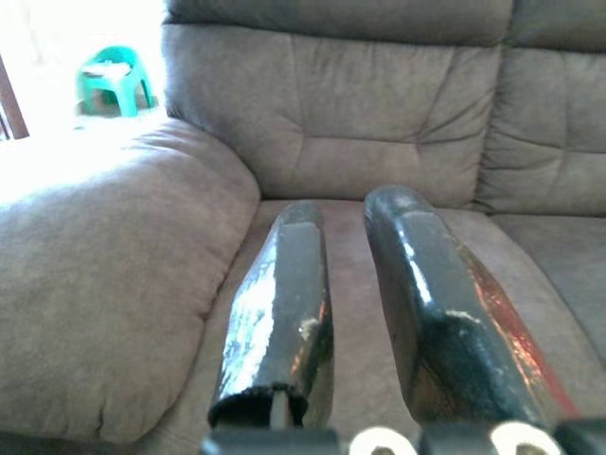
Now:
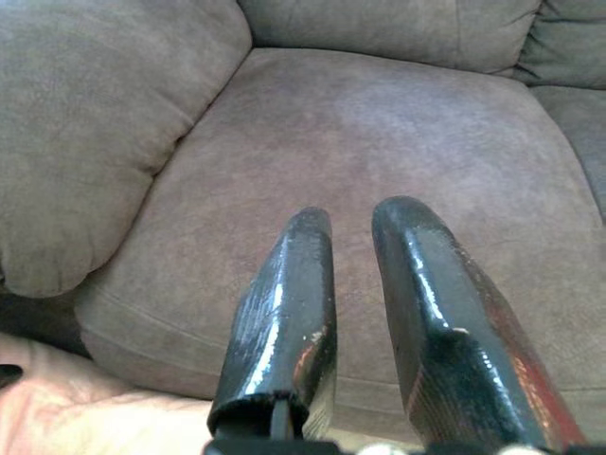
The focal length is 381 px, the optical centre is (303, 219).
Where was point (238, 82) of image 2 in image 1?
[257, 232]
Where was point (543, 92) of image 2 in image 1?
[499, 219]
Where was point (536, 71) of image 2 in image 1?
[490, 204]
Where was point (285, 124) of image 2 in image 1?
hidden
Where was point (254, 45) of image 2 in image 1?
[262, 199]
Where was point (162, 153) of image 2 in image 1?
[211, 299]
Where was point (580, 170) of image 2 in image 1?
[548, 282]
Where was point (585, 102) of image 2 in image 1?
[535, 226]
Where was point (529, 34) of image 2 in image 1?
[478, 178]
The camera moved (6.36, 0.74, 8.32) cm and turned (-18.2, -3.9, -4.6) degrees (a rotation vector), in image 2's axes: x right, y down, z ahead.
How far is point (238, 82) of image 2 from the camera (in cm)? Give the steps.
In image 1: (257, 232)
Lens distortion: small
Corrected for the turn = (257, 232) rotated by (18.2, 3.9, 4.6) degrees = (286, 105)
Shift in x = 286 - 238 = 48 px
Pixels from centre = 286 - 303 = -17 px
Depth = (focal length * move right - pixels from centre * move ahead) / shift = (381 * 6.36 - (-17) * 8.32) / 48 = (2423.16 - (-141.44)) / 48 = 2564.6 / 48 = 53.4 cm
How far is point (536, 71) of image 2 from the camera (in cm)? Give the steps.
In image 1: (490, 204)
Lens distortion: small
Corrected for the turn = (490, 204) rotated by (18.2, 3.9, 4.6) degrees = (542, 92)
Shift in y = 92 - 71 = 21 px
Pixels from centre = 92 - 219 = -127 px
Depth = (focal length * move down - pixels from centre * move ahead) / shift = (381 * 0.74 - (-127) * 8.32) / 21 = (281.94 - (-1056.64)) / 21 = 1338.58 / 21 = 63.7 cm
